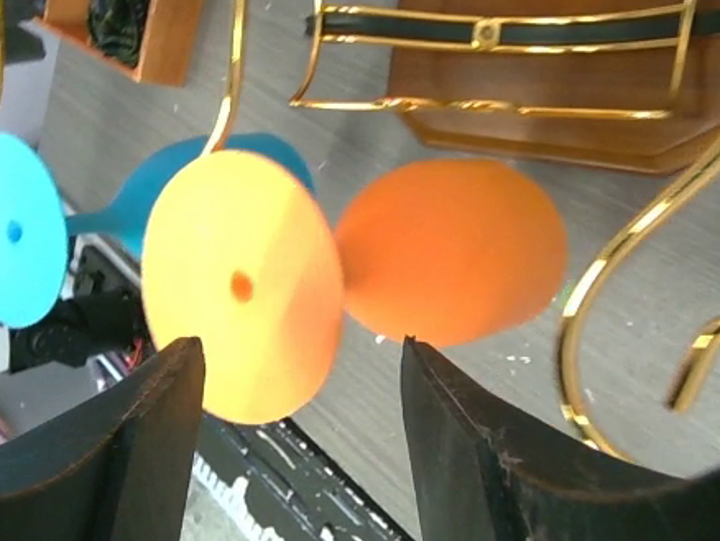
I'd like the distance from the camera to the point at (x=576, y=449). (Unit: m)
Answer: about 0.085m
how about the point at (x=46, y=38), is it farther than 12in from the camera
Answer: yes
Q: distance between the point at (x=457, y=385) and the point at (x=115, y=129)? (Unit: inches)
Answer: about 24.5in
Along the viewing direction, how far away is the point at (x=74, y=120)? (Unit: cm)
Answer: about 69.3cm
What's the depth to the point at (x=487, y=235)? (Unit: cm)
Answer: about 24.8cm
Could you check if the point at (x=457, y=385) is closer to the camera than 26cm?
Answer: yes
